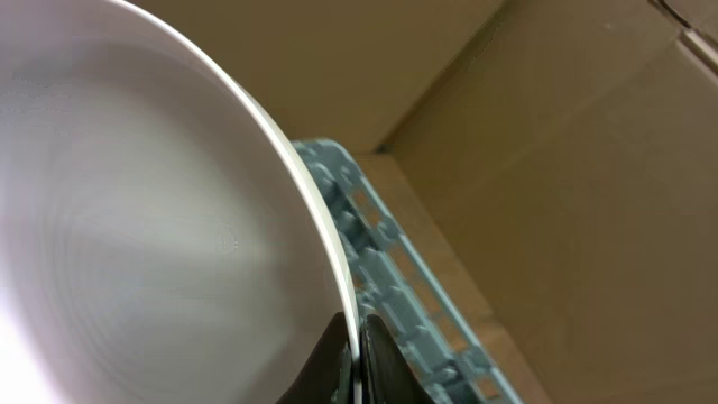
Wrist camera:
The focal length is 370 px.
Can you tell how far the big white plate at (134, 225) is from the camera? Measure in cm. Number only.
14.6
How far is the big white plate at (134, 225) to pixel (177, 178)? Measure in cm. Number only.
2.9
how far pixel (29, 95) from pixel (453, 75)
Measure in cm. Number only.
57.1
